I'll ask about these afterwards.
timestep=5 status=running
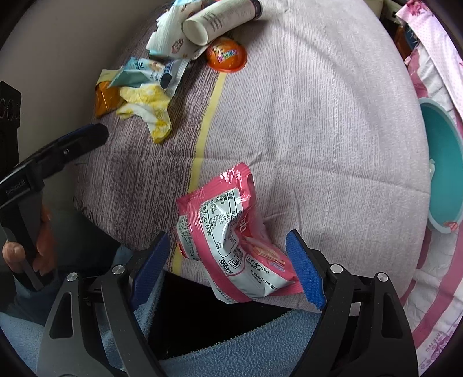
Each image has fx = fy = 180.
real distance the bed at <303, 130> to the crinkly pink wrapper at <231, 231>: 11.2 cm
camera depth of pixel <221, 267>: 10.2 cm
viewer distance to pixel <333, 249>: 12.7 cm
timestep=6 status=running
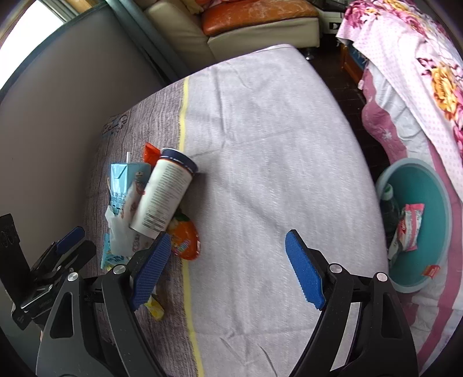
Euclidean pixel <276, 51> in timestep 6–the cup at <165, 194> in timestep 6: 35.2 cm
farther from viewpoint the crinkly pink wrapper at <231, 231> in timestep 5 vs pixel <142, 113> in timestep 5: pixel <142, 113> in timestep 5
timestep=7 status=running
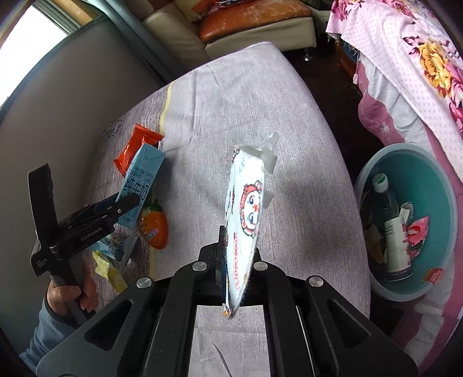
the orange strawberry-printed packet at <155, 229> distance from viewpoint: 21.7 cm
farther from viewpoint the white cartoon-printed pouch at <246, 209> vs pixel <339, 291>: pixel <339, 291>
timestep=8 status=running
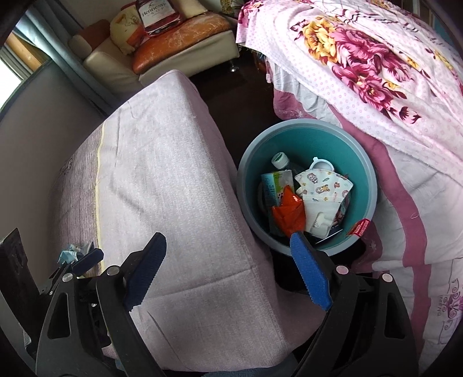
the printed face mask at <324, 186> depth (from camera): 28.6 cm
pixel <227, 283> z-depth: 18.0 cm
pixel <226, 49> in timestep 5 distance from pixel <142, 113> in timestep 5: 13.2 cm
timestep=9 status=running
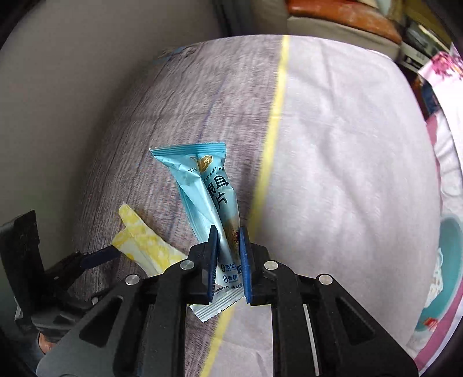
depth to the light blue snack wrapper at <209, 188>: 11.8 cm
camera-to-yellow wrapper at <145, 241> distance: 17.0 cm
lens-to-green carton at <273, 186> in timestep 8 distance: 30.5 cm
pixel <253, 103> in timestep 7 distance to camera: 23.8 cm
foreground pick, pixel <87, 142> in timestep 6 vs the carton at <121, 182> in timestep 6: the carton at <121, 182> in timestep 6
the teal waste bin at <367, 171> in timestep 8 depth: 22.5 cm
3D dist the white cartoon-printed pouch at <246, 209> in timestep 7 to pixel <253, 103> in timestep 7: 21.7 cm
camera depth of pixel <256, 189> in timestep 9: 17.4 cm
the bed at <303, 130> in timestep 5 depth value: 14.7 cm
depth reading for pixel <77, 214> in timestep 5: 25.1 cm
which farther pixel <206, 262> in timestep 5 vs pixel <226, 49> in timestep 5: pixel <226, 49> in timestep 5
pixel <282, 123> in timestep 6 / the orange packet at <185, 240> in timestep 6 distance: 20.5 cm
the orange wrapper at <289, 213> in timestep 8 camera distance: 26.9 cm
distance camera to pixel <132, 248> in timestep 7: 22.7 cm
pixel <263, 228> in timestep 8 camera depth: 27.0 cm
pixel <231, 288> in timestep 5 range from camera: 10.5 cm
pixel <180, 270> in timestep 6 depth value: 21.9 cm
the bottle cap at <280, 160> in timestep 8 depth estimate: 33.1 cm
